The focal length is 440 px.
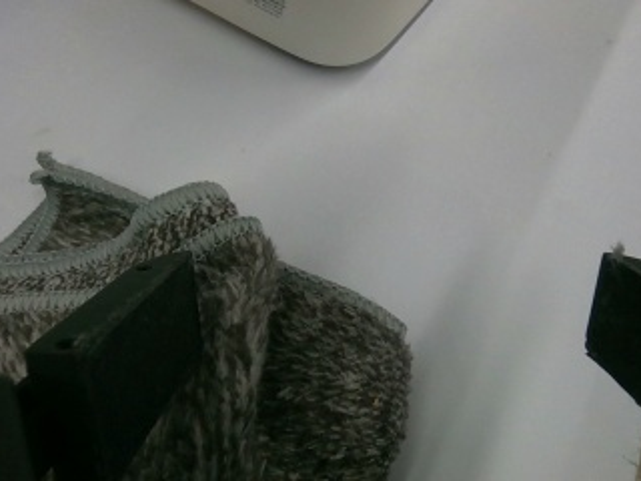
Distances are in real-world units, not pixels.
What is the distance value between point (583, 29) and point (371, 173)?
157 millimetres

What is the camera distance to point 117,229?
155 mm

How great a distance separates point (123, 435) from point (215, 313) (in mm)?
30

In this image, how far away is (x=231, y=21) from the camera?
20.4 cm

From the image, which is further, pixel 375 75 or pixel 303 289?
pixel 375 75

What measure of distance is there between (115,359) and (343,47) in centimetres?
18.6

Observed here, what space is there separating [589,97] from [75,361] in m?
0.238

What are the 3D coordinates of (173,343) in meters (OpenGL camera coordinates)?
(-0.027, -0.019, -0.084)

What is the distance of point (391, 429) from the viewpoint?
0.125 metres

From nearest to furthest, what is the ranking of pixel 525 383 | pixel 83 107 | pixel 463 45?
pixel 525 383 → pixel 83 107 → pixel 463 45

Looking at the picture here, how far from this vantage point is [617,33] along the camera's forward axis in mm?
226

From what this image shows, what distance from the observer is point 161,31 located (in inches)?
8.45

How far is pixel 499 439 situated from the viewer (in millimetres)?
140

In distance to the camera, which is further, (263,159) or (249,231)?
(263,159)

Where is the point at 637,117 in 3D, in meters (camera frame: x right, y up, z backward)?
(0.157, 0.061, -0.201)

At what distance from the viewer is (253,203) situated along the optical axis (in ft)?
0.578

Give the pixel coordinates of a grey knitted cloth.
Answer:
(261, 369)

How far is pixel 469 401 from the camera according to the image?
14.5 centimetres
